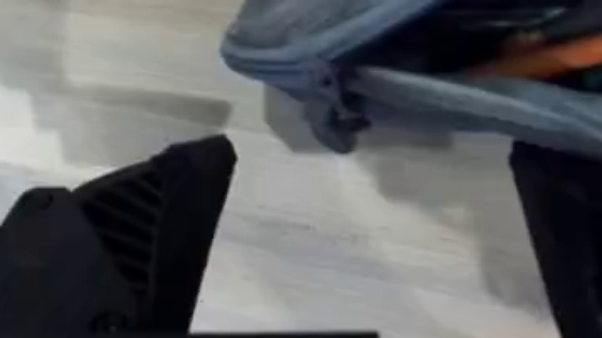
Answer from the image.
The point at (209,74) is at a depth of 30cm.
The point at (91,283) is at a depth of 15cm.
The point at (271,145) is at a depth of 30cm.
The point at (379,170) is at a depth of 29cm.
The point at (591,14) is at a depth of 20cm.
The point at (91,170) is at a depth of 34cm.
